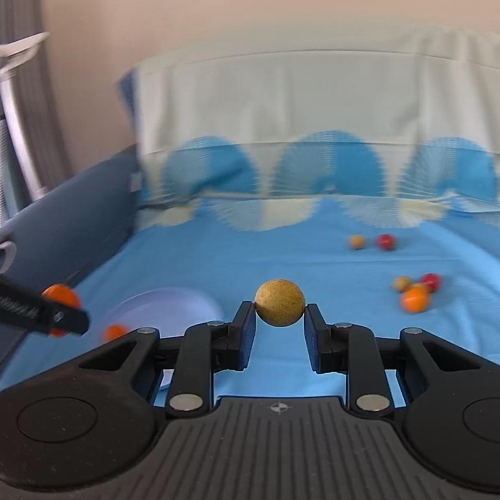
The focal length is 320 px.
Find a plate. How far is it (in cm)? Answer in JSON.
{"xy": [174, 304], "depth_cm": 47.1}
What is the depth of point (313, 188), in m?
0.733
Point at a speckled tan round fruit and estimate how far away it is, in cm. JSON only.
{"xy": [280, 302], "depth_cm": 13.2}
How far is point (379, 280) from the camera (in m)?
0.488
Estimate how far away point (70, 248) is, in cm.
52.0
